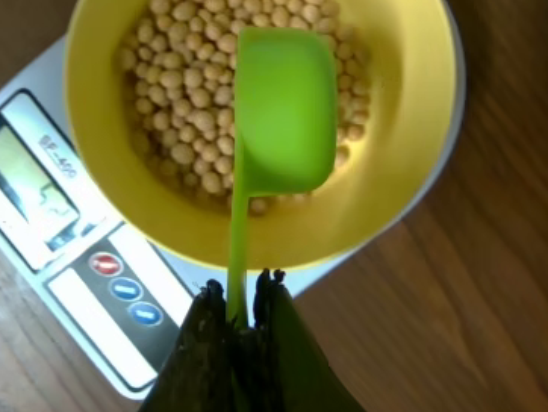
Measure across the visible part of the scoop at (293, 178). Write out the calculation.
Actual span ≈ 2.2 cm
Opposite edges: (236, 176), (325, 180)
Span in the image = √((325 − 236)² + (180 − 176)²) = 89 px
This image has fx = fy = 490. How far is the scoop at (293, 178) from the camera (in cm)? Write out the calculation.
Distance = focal length × actual span ÷ span in the image = 490 × 2.2 ÷ 89 = 12.1 cm
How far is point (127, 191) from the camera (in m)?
0.162
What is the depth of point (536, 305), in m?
0.234
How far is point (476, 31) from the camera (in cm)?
22.5
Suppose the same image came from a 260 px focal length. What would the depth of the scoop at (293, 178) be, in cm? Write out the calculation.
Distance = focal length × actual span ÷ span in the image = 260 × 2.2 ÷ 89 = 6.4 cm
